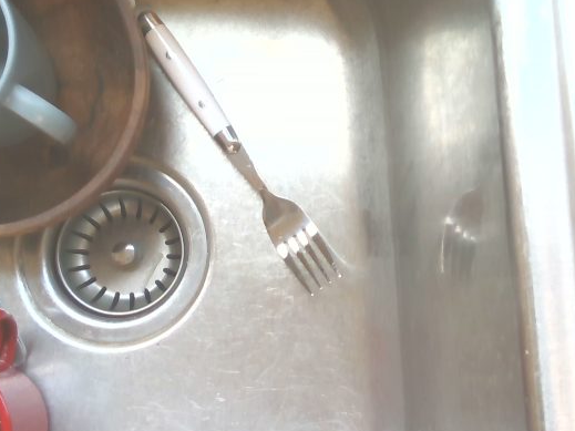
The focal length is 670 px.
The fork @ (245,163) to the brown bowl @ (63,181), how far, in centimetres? 11 cm
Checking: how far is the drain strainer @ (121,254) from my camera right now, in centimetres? 42 cm
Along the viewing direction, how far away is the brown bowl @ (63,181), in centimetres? 40 cm
